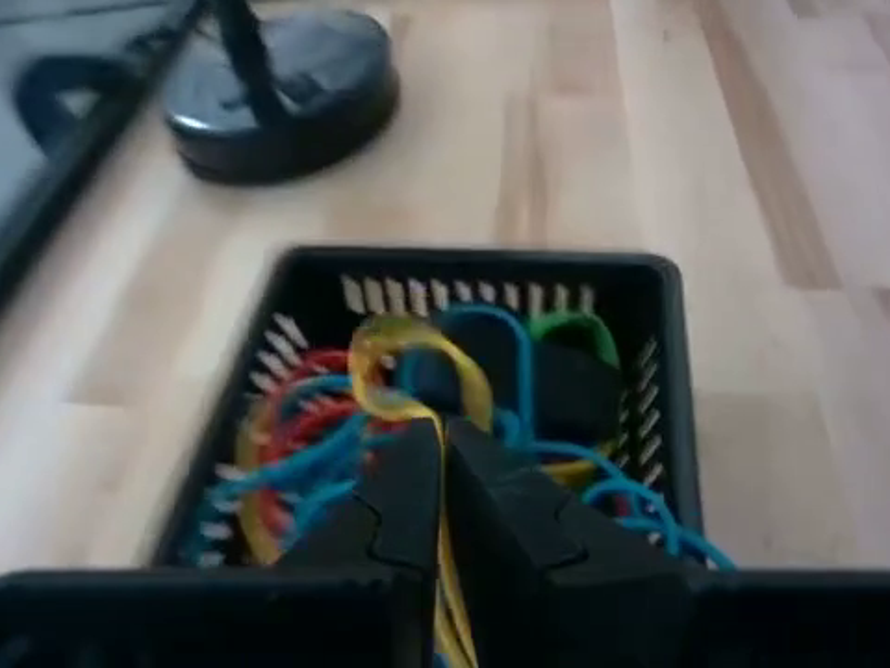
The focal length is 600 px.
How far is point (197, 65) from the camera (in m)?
0.320
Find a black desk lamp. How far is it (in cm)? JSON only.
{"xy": [282, 84], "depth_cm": 29.4}
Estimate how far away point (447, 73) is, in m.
0.327
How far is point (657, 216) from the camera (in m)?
0.238
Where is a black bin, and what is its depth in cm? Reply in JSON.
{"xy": [479, 275], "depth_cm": 17.2}
